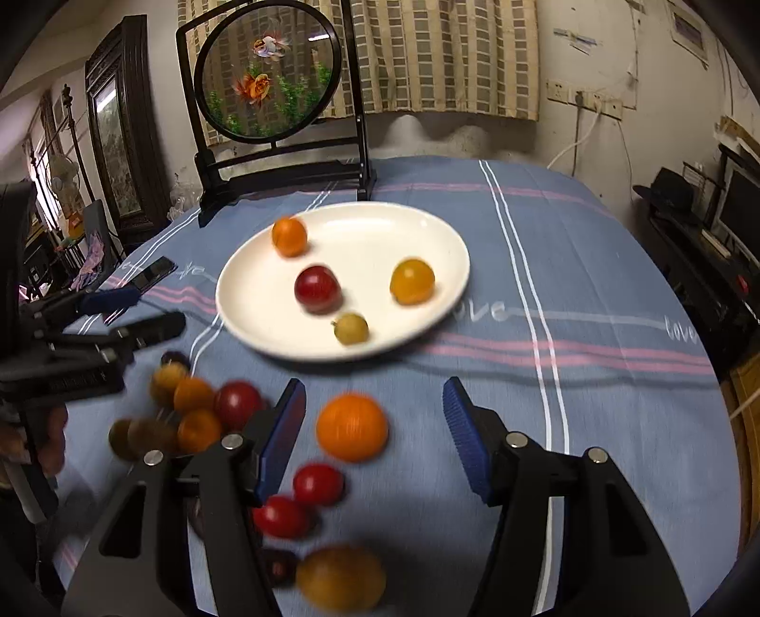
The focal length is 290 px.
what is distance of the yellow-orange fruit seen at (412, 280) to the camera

9.7 inches.

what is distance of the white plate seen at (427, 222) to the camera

12.9 inches.

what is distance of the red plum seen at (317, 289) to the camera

9.5 inches.

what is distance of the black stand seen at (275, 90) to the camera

15.3 inches.

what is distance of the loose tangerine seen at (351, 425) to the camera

6.1 inches.

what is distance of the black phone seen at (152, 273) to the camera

14.7 inches.

